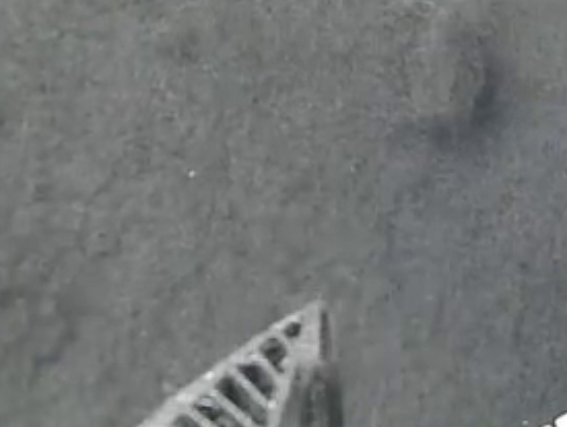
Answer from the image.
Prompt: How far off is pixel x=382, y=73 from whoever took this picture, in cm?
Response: 22.5

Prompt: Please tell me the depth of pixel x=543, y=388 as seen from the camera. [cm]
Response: 19.2

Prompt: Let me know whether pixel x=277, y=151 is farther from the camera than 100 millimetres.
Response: yes

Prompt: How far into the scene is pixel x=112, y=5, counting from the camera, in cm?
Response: 24.0

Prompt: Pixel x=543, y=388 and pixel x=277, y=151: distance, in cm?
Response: 8.1

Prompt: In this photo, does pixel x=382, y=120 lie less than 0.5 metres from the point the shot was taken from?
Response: yes

